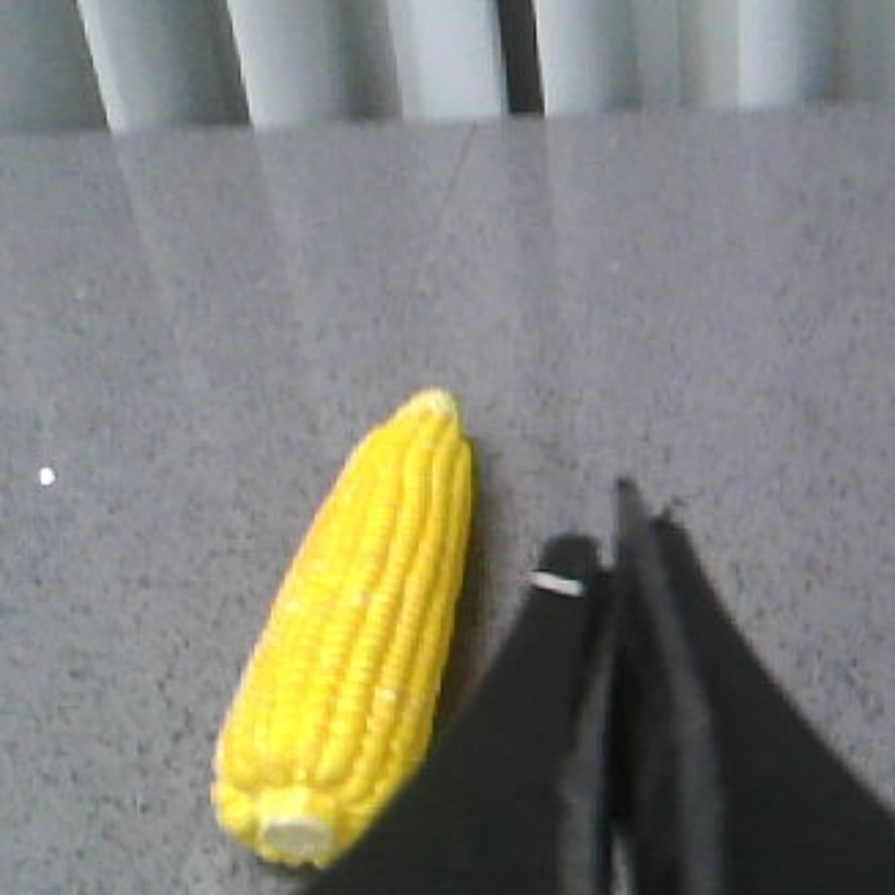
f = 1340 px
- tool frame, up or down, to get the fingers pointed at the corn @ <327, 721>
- Down
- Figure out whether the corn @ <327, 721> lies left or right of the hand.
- Left
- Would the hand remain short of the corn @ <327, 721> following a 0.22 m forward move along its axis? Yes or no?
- No
